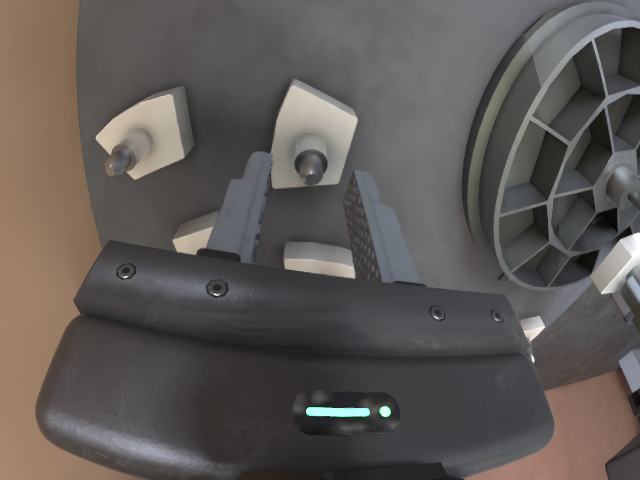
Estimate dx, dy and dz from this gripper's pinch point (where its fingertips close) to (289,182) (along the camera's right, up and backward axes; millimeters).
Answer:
(-15, 7, -46)

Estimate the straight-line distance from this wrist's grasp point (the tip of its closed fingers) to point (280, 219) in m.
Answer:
0.097

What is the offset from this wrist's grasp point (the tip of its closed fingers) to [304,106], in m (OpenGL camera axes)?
(-0.004, 0.045, -0.013)

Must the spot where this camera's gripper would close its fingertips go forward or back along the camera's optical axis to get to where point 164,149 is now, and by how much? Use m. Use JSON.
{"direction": "forward", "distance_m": 0.024}

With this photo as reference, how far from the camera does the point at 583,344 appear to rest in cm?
268.8

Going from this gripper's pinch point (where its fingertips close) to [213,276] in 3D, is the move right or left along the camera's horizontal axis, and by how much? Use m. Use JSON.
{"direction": "left", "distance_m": 0.017}

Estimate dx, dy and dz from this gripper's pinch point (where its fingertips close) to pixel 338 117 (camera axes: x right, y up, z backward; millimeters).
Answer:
(16, 41, -18)

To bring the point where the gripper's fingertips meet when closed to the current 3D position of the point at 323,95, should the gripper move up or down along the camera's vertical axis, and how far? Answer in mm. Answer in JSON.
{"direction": "up", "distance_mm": 57}

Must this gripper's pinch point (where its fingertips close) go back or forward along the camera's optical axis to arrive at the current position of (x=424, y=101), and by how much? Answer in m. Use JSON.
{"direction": "forward", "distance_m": 0.031}

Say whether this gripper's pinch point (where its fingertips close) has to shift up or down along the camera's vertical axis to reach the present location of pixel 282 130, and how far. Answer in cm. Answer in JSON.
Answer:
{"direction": "up", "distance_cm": 3.4}

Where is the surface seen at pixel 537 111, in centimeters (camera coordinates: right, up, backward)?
(15.8, 9.4, -16.8)

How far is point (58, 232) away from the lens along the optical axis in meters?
0.231

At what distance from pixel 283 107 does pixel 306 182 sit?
5.1cm

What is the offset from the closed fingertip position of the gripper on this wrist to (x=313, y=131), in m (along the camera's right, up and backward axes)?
(0.001, 0.034, -0.023)

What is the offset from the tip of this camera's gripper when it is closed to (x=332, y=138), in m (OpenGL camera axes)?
(0.013, 0.030, -0.027)

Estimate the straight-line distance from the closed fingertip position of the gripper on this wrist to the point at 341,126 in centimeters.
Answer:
4.6

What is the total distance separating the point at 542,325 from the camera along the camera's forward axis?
0.359 m

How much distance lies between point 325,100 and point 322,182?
0.055 metres

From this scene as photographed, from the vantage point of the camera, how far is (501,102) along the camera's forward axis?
16.7 cm

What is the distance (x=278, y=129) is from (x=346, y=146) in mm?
43
